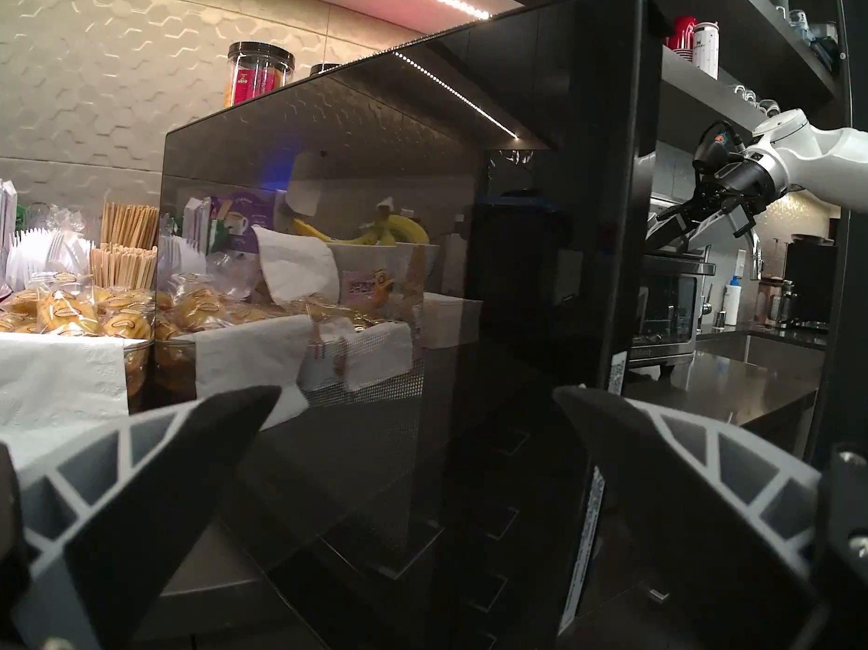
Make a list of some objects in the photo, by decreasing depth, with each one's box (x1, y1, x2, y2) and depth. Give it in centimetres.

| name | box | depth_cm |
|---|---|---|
| white can | [692, 22, 720, 79] | 103.9 |
| glass jar | [224, 41, 295, 107] | 60.9 |

